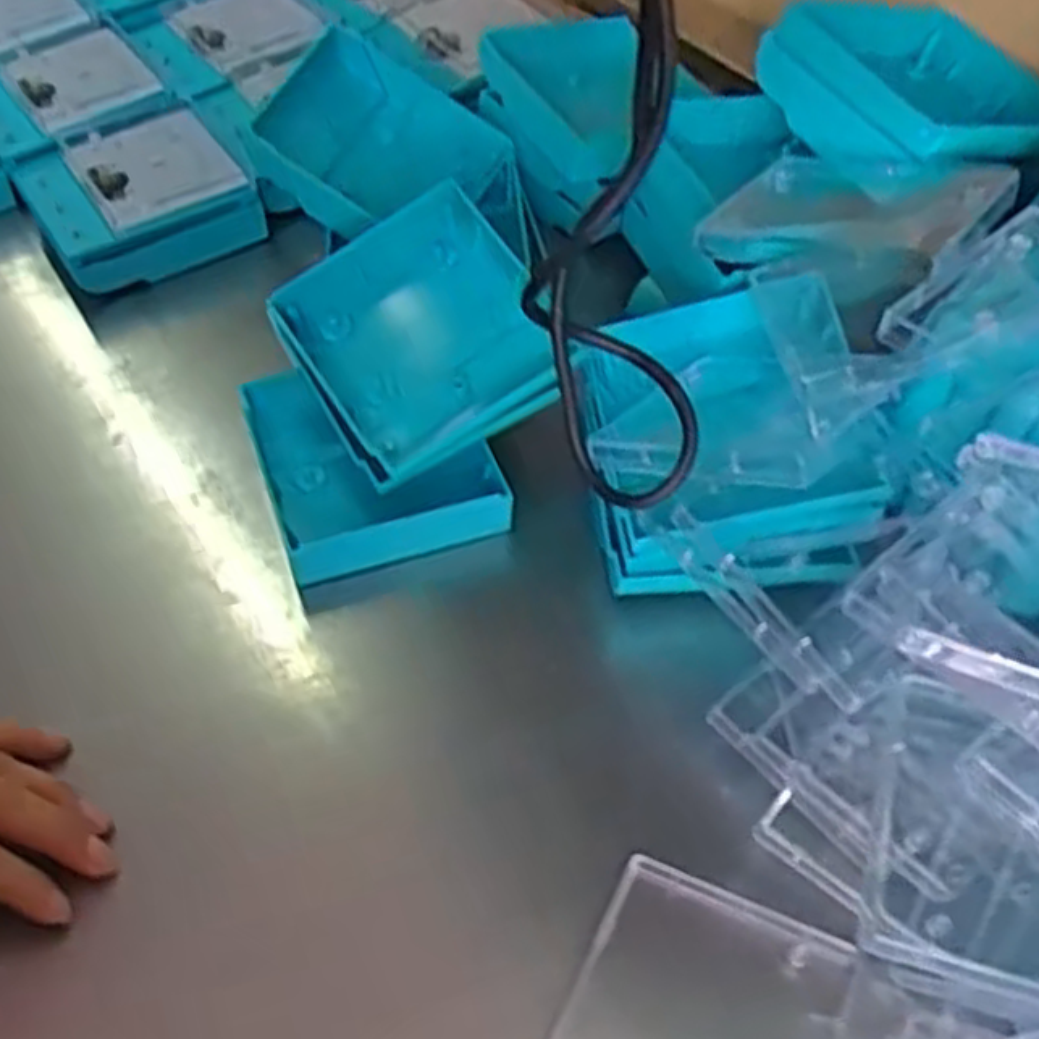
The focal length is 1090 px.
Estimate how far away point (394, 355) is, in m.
0.480
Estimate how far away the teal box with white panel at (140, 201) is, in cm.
62.3
